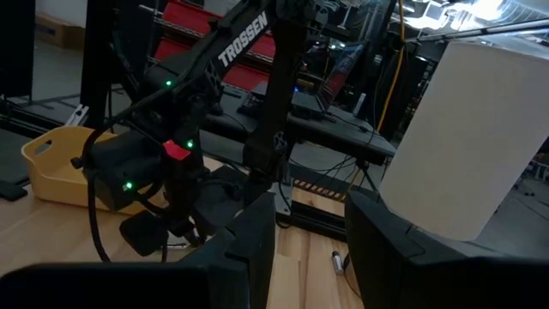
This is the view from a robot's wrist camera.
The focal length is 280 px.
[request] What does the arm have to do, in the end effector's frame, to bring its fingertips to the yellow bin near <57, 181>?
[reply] left: 0.332 m, down: 0.121 m, forward: 0.270 m
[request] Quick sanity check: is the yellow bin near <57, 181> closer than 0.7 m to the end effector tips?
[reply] yes
